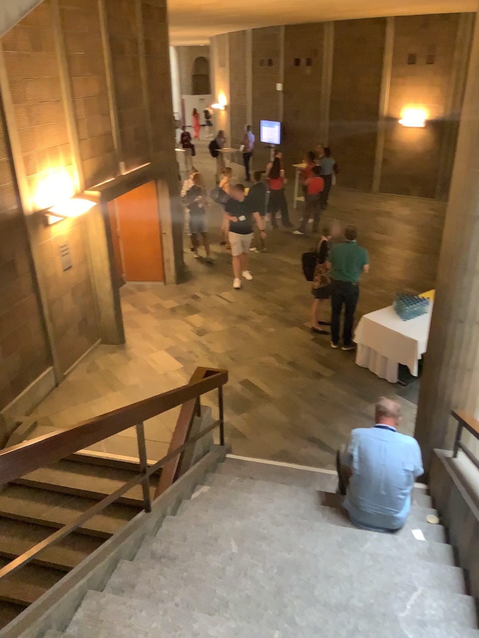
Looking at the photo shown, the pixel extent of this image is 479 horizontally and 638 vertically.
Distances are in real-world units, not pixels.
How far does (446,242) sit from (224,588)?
10.1ft

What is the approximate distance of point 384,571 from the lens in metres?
3.11

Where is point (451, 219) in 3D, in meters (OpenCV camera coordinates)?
(1.69, -0.74, 4.21)

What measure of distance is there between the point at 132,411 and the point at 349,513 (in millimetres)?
1863

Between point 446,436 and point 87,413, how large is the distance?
317cm

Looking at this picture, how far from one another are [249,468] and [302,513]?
949 millimetres

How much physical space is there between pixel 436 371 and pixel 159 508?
261cm

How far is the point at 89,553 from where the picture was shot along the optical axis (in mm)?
2740

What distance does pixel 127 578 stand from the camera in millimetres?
2748

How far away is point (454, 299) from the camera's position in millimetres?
4285

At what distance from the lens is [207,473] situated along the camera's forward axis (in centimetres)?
452

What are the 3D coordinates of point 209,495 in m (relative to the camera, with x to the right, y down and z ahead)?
(-0.22, 1.40, 4.03)

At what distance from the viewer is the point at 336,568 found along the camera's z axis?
310cm

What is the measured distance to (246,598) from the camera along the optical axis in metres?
2.73

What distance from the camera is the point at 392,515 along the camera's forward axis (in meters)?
3.70

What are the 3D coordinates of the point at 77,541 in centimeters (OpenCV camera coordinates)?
(-85, 121, 281)

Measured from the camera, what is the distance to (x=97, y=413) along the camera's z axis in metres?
2.56
